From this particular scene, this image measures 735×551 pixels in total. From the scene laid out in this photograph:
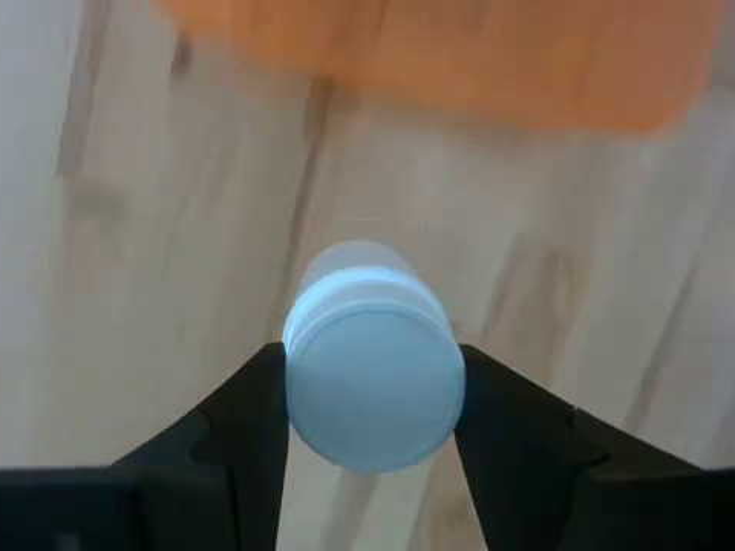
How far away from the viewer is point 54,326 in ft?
0.783

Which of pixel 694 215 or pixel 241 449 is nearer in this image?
pixel 241 449

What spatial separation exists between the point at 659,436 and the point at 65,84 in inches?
13.52

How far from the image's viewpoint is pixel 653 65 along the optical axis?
0.234m

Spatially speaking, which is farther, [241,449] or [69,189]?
[69,189]

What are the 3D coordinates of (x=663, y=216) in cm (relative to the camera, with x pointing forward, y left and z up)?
(24.8, -14.0, 2.8)

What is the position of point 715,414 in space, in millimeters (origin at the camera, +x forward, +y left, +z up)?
(269, -178, -72)

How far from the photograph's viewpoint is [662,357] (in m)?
0.261

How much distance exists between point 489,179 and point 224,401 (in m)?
0.193

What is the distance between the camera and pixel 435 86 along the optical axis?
230mm

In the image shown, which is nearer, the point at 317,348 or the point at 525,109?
the point at 317,348

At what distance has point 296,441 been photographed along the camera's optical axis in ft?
0.847

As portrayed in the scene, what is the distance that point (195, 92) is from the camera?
0.732 ft

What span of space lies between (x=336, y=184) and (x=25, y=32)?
15.9cm

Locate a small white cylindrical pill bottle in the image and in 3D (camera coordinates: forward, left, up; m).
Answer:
(372, 372), at (0.096, -0.001, -0.019)

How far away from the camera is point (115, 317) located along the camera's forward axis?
0.787 feet

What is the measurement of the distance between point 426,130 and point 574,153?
2.76 inches

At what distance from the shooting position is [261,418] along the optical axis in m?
0.073
